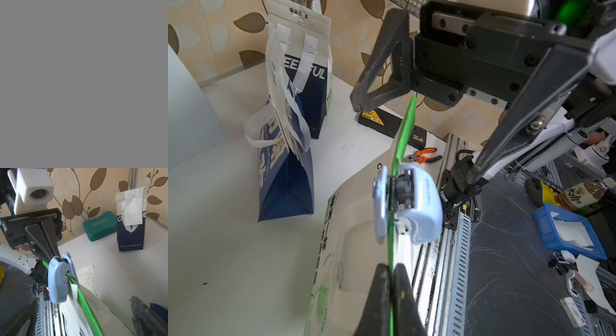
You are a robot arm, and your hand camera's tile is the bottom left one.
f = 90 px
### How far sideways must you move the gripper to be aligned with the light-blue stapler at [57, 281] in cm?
left 3.4cm

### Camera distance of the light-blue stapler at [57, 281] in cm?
approx. 12.1cm

